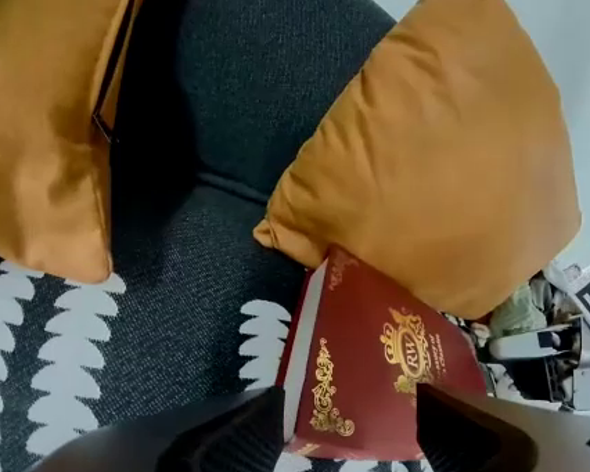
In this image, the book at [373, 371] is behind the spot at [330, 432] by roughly 4 centimetres.
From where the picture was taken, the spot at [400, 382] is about 12 centimetres away.
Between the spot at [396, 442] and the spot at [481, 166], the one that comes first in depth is the spot at [396, 442].
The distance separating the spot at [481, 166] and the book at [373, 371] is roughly 21 centimetres.
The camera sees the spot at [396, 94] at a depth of 14 centimetres.
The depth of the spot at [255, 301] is 18 centimetres.
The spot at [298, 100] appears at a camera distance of 24 centimetres.
